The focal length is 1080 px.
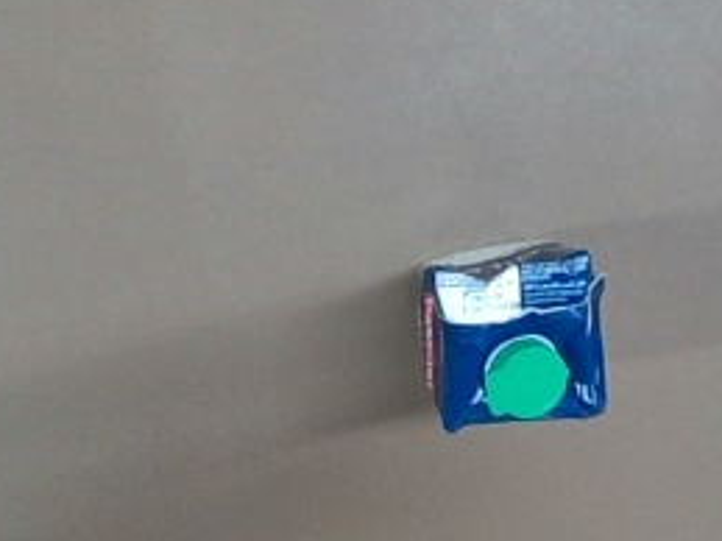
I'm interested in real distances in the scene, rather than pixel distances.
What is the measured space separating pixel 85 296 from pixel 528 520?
29.2cm

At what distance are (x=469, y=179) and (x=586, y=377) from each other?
0.202 metres

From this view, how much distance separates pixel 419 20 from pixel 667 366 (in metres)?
0.246

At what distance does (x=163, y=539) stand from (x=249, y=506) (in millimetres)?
56

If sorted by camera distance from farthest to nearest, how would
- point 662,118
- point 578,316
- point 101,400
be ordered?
point 101,400, point 662,118, point 578,316

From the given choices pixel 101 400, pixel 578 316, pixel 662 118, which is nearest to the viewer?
pixel 578 316

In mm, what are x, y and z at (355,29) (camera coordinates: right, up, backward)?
(-3, 138, -614)

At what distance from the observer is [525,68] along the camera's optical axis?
60.9cm

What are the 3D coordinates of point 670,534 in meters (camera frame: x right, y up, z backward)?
(0.183, -0.155, -0.632)

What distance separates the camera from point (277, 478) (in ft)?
2.122

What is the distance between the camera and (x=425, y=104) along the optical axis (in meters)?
0.616

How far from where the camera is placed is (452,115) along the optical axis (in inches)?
24.22

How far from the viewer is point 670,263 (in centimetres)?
61.5

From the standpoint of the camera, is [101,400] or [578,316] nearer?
[578,316]

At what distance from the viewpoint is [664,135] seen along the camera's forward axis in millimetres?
607

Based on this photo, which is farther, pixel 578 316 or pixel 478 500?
pixel 478 500

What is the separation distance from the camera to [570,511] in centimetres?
63.5

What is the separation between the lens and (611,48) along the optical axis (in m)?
0.604

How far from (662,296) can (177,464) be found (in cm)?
30.2

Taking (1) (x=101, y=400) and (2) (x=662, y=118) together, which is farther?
(1) (x=101, y=400)

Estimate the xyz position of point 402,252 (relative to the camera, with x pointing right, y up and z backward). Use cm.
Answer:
(2.5, 1.1, -62.6)

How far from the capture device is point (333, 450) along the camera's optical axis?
0.642 meters

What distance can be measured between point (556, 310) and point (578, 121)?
0.200 meters
